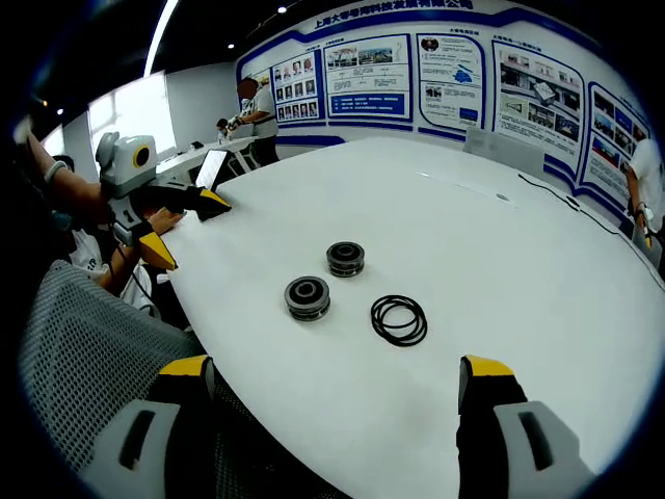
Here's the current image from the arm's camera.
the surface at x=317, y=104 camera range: 96.4 inches.
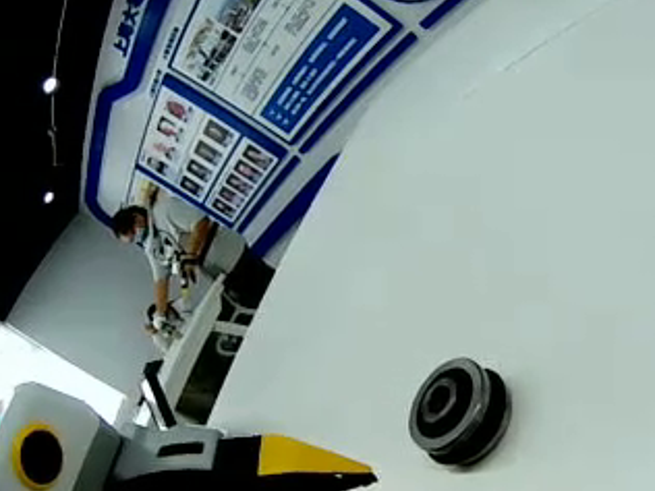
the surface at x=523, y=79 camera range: 14.5 inches.
